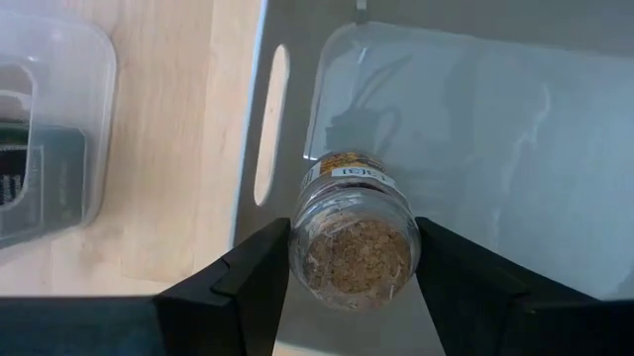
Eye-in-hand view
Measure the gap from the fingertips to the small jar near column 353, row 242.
0.025 metres

